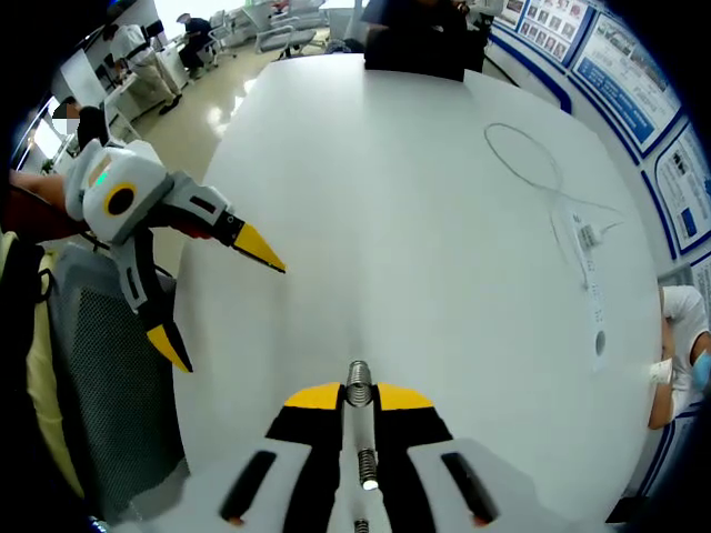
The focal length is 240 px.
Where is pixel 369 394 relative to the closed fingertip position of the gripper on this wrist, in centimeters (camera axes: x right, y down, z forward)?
(0.1, 0.4, -1.0)

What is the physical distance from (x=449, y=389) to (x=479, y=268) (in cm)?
13.2

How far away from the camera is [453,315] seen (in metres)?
0.218

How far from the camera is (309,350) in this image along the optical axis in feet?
0.675

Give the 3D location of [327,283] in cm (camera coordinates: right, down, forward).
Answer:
(-3.1, 1.0, 22.4)

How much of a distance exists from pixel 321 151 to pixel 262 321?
0.719 feet

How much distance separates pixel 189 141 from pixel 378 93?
1859 mm

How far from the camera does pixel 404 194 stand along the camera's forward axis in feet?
0.841

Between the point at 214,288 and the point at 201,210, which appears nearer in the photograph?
the point at 201,210

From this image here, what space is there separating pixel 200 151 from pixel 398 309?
1.854 m

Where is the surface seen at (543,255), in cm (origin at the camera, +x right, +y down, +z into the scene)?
(24.6, -2.4, 24.2)

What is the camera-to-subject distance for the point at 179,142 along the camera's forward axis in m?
1.293

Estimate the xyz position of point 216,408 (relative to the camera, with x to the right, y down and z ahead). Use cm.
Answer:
(-15.0, 14.1, 18.2)

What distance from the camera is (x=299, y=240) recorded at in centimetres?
23.6

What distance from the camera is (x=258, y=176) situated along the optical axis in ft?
0.855

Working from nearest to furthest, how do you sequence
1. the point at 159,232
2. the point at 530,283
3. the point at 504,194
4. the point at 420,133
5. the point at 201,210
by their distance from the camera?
the point at 201,210 < the point at 530,283 < the point at 504,194 < the point at 420,133 < the point at 159,232

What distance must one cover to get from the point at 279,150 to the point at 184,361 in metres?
0.275

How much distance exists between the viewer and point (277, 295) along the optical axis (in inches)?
8.62

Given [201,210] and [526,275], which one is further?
[526,275]

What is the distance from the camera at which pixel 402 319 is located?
0.710 ft

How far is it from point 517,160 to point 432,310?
0.302 meters

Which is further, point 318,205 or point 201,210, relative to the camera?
point 318,205

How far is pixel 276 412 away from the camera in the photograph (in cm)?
18.6

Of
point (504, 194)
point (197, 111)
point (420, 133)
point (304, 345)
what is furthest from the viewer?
point (197, 111)

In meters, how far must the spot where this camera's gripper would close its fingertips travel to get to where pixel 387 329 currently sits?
0.091

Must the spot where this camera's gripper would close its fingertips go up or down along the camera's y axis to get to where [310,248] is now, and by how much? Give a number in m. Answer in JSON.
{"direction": "up", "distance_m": 0.088}

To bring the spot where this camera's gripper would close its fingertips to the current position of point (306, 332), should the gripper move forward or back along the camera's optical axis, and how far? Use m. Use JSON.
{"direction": "forward", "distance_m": 0.085}
